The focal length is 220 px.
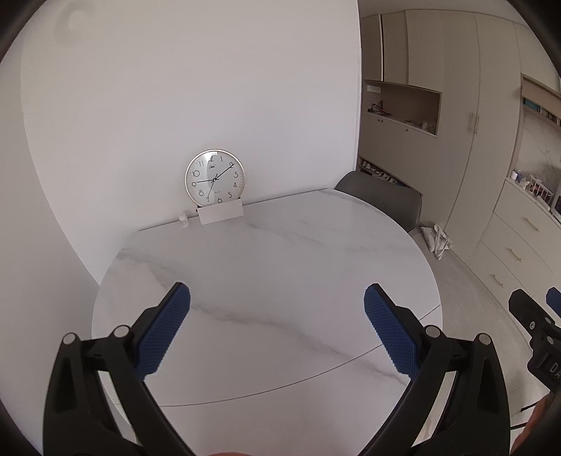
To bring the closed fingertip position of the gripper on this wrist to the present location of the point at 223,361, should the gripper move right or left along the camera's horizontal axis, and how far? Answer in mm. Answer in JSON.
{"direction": "left", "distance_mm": 131}

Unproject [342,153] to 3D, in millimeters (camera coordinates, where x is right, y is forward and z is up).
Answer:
(346, 1050, 390)

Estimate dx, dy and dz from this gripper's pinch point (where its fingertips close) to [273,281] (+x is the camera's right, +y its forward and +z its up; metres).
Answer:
(-0.011, 0.523, -0.130)

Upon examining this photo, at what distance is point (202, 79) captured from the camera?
25.26 inches

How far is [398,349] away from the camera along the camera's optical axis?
68 millimetres

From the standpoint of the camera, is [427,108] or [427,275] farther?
[427,108]

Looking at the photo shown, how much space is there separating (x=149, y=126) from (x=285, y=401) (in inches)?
38.88

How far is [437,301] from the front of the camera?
52.2 centimetres

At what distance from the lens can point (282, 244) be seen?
78.6 centimetres

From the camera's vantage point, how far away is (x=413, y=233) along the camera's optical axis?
1.917m

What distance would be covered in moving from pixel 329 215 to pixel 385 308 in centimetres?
86.0

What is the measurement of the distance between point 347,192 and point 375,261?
50.5 centimetres

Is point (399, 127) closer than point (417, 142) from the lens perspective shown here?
No

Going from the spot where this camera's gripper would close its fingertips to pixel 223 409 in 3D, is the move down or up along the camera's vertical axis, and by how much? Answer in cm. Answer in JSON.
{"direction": "down", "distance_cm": 37.4}

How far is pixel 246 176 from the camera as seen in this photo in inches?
37.43

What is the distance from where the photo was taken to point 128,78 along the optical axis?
0.517 metres

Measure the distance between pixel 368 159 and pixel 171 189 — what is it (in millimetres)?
2581

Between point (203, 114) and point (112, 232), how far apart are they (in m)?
0.716

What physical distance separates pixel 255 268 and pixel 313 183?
601mm

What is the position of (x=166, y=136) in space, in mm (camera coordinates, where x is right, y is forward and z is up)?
(-438, 723, 362)

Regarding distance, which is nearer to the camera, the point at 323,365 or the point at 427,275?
the point at 323,365

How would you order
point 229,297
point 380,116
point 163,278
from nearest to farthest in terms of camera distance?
point 229,297, point 163,278, point 380,116

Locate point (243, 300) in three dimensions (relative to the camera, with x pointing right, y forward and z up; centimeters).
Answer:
(-9.7, 60.1, -21.2)

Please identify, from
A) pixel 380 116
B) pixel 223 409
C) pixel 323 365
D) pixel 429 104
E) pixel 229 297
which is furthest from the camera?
pixel 380 116

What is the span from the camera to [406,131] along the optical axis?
1.829 m

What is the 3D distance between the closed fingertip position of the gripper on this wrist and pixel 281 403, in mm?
422

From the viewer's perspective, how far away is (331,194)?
1072mm
